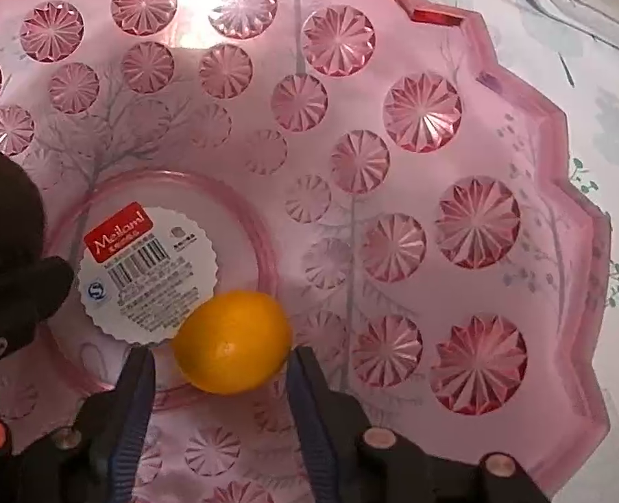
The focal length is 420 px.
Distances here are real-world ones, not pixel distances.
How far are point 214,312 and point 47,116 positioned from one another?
0.12 m

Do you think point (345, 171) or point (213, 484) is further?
point (345, 171)

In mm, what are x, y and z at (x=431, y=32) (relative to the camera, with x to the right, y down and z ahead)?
(47, -76, 130)

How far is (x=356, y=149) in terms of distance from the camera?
0.15 meters

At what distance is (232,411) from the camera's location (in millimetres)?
128

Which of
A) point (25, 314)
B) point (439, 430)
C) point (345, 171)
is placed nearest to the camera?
point (25, 314)

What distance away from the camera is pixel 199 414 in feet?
0.42

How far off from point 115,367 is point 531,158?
15.4 centimetres

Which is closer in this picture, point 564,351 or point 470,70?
point 564,351

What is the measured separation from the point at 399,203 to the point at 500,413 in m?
0.08

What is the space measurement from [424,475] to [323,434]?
2.3 cm

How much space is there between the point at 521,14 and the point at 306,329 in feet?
0.91

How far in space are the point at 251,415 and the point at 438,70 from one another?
5.18 inches

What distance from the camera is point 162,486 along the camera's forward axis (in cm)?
10.8

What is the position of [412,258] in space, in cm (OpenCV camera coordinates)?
(3.4, 0.2, 13.4)

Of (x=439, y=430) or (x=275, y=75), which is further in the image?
(x=275, y=75)

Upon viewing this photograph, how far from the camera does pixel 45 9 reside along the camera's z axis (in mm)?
132

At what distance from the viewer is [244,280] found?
150 millimetres

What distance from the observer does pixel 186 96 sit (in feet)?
0.53

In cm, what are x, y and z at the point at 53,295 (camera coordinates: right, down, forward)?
(-7.0, 1.3, 10.0)

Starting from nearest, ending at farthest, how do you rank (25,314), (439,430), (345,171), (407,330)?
1. (25,314)
2. (439,430)
3. (407,330)
4. (345,171)

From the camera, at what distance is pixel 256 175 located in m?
0.16

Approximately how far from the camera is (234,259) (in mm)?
152
